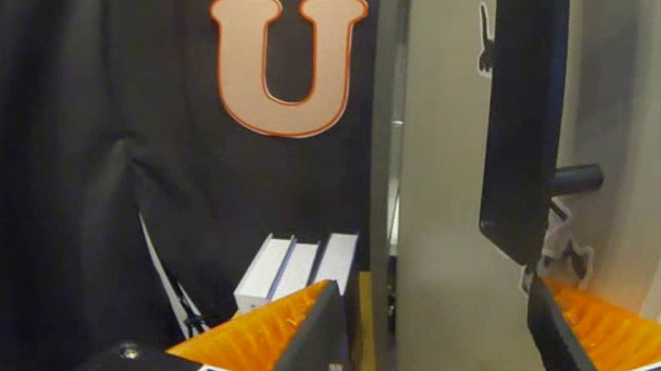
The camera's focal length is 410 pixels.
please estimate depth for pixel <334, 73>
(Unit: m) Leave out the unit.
0.725
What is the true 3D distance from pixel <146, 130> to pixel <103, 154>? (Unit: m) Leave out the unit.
0.117
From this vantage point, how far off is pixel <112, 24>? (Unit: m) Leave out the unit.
0.718
